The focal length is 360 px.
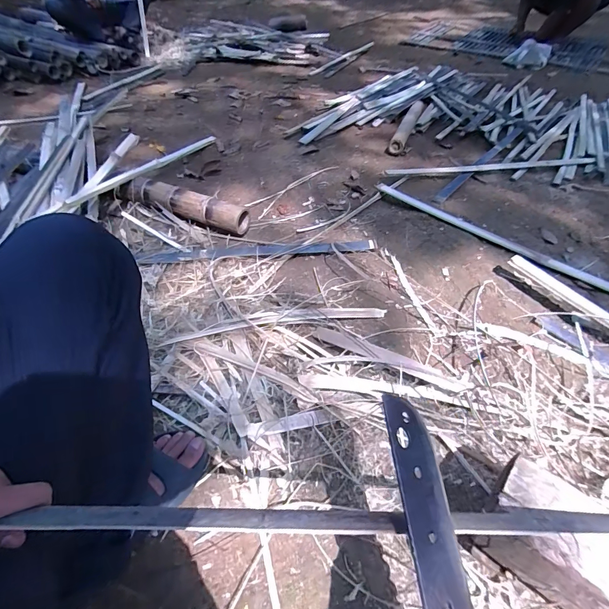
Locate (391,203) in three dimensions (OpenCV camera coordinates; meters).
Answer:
(0.290, -0.339, 1.212)

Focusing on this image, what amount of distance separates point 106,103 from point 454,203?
1.829 m

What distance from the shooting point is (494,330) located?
80.1 cm

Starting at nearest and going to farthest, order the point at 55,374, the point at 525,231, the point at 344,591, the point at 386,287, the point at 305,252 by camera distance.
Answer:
the point at 55,374
the point at 344,591
the point at 386,287
the point at 305,252
the point at 525,231

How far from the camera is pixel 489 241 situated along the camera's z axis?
3.474 ft

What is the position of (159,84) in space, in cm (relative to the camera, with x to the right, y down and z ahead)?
(-90.5, -137.0, 225.5)

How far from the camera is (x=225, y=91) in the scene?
6.991 feet

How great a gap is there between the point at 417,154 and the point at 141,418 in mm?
1464

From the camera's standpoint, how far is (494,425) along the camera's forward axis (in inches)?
25.09

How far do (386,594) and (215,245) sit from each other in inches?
34.34

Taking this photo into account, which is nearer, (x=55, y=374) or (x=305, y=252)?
(x=55, y=374)

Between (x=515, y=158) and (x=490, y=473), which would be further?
(x=515, y=158)

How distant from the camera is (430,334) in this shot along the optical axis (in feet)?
2.654

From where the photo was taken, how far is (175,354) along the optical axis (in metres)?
0.759

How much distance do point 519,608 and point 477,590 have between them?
0.166 ft

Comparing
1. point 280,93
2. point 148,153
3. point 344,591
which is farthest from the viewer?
point 280,93

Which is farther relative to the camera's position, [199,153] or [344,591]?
[199,153]

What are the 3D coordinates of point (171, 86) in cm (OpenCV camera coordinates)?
(-80.1, -131.9, 218.6)

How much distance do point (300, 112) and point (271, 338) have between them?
157.0cm

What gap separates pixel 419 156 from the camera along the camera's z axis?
148.7 cm

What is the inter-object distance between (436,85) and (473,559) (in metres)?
2.235

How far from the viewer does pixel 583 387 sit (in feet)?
2.355

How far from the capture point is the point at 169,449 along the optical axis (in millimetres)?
601
